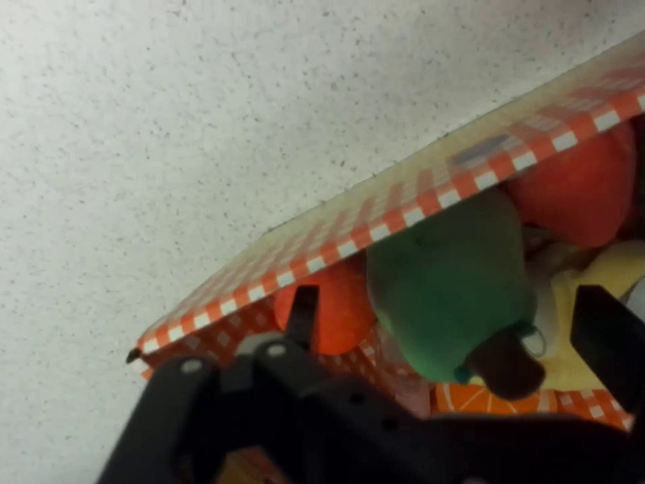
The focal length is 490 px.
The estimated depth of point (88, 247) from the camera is 265 mm.
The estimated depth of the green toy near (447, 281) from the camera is 151 mm.
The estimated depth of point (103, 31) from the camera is 209 mm.
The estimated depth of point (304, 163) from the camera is 233 mm.
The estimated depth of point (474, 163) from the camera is 138 mm.
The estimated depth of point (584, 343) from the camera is 149 mm.
